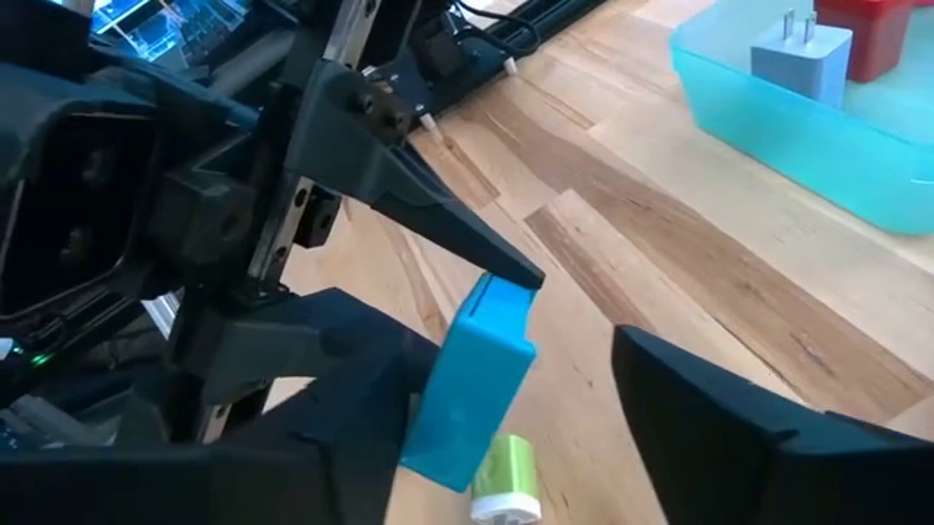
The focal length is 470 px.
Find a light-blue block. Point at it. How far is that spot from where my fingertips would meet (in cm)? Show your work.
Where the fingertips would meet: pixel (522, 343), depth ≈ 10.9 cm
Light-blue block: pixel (488, 352), depth ≈ 9.5 cm
Ahead = object depth − fingertip depth = 9.5 − 10.9 = -1.4 cm
Right of the fingertips ≈ -0.8 cm
Down from the fingertips ≈ 0.0 cm
Straight-line distance = √(ahead² + right² + down²) = √((-1.4)² + (-0.8)² + 0.0²) = 1.6 cm
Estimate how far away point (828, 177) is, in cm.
25.5
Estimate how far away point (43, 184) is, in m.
0.09
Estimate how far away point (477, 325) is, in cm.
9.6
